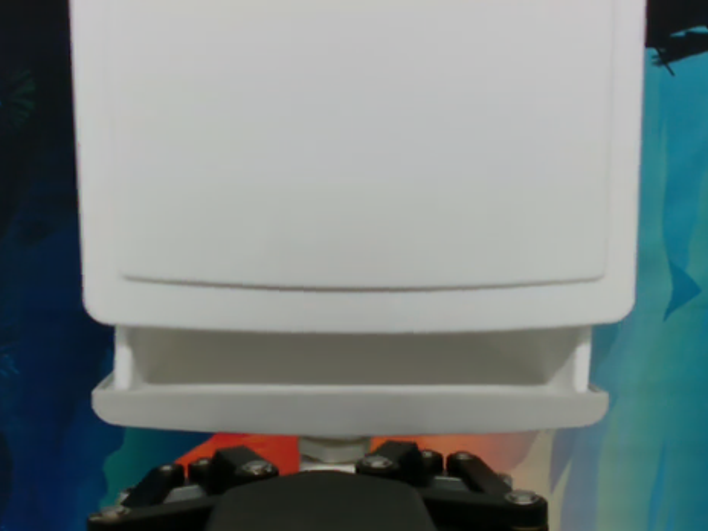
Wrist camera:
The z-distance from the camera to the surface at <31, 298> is 38.0cm.
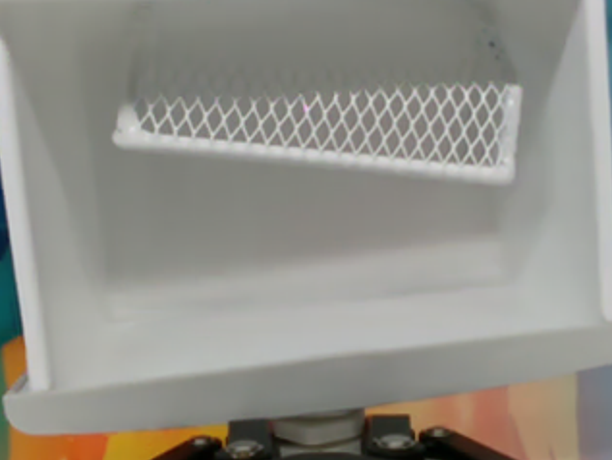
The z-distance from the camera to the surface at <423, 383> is 20.0cm.
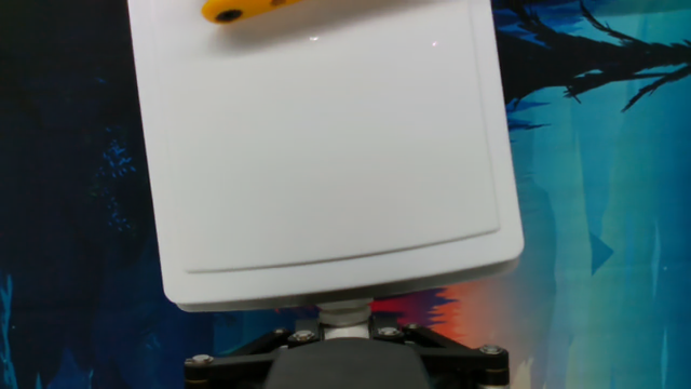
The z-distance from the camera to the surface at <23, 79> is 43.0cm.
